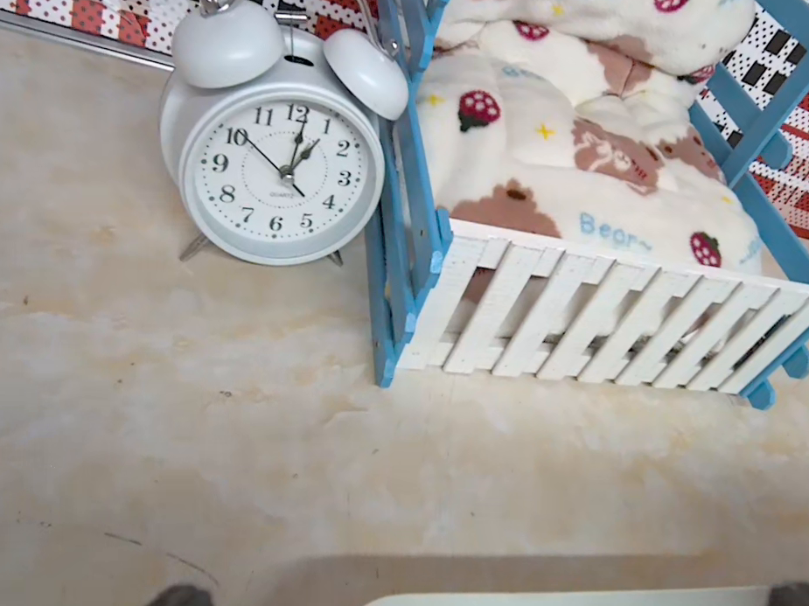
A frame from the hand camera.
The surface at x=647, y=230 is 9.2 cm above the work surface.
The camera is 26.5 cm above the work surface.
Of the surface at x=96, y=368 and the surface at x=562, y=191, the surface at x=96, y=368 is lower.
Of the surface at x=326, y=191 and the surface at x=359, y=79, the surface at x=326, y=191 is lower.
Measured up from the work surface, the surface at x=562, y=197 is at 8.9 cm.
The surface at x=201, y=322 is 0.0 cm above the work surface.
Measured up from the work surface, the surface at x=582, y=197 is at 9.2 cm.
